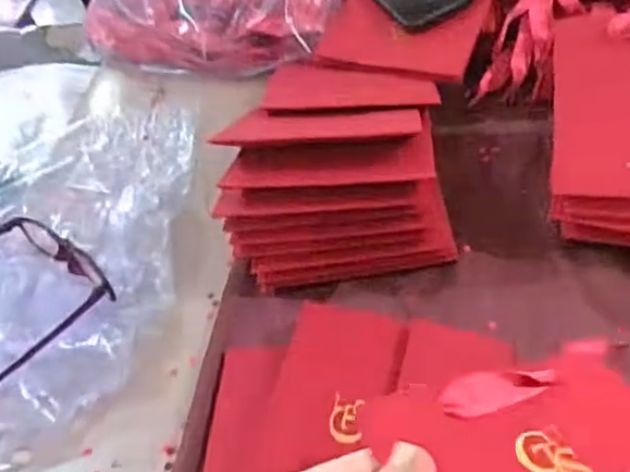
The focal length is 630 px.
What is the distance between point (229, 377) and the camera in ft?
1.394

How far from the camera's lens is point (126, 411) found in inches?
17.04

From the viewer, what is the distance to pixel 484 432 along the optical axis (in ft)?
0.902

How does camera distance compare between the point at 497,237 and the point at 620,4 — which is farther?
the point at 620,4

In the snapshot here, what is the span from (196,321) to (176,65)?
294mm

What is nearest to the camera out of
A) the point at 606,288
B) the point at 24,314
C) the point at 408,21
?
the point at 606,288

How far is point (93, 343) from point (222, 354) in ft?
0.263

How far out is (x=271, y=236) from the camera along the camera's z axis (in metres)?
0.448

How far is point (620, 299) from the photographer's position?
41.0cm

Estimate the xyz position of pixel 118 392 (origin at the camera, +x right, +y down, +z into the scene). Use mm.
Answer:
(-124, 99, 438)

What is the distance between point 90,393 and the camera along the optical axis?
1.420 feet

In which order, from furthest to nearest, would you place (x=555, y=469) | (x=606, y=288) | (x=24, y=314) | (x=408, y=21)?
1. (x=408, y=21)
2. (x=24, y=314)
3. (x=606, y=288)
4. (x=555, y=469)

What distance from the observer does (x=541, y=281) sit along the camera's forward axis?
0.431 m

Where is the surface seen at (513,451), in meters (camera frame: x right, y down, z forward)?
(0.084, 0.091, 0.267)

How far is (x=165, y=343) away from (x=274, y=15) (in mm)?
314

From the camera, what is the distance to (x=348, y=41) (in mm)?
571

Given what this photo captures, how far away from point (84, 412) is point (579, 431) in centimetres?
30.2

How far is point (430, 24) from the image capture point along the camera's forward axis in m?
0.561

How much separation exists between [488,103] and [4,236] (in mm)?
405

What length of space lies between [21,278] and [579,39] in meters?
0.424

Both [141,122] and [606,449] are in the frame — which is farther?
[141,122]

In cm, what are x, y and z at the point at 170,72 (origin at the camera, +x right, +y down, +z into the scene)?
(-14.3, -16.6, 65.1)
